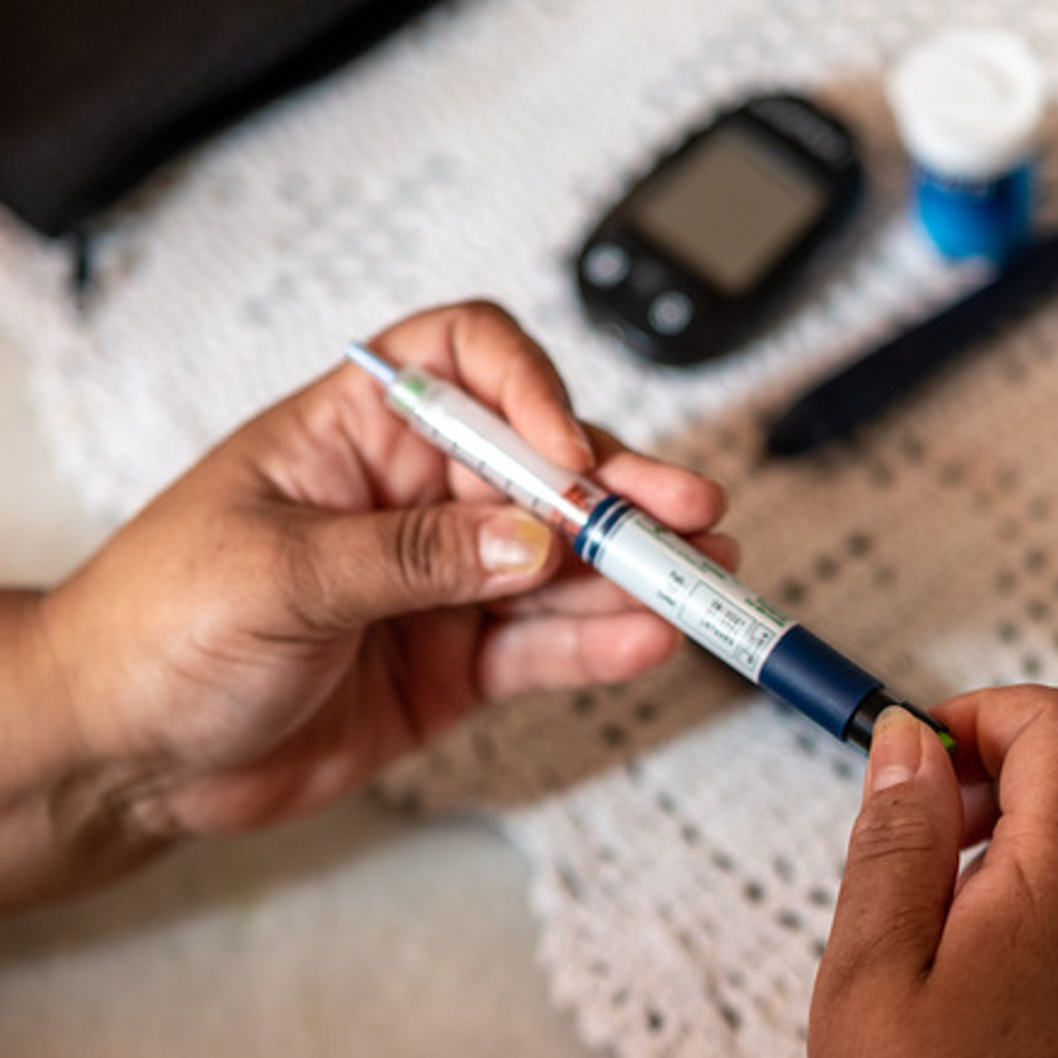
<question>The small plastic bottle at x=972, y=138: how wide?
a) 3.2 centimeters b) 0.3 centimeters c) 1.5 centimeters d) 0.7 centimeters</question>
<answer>a)</answer>
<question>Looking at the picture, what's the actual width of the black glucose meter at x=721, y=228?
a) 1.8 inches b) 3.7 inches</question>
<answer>a)</answer>
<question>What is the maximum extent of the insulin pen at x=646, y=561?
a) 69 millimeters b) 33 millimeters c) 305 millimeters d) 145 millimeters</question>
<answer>d)</answer>
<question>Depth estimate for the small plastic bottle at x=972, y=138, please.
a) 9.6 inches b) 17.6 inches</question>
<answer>b)</answer>
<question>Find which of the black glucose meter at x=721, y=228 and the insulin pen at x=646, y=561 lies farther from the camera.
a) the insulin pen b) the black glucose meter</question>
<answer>b)</answer>
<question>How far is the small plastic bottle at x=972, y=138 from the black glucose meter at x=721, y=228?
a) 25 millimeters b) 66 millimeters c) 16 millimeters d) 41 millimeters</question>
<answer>b)</answer>
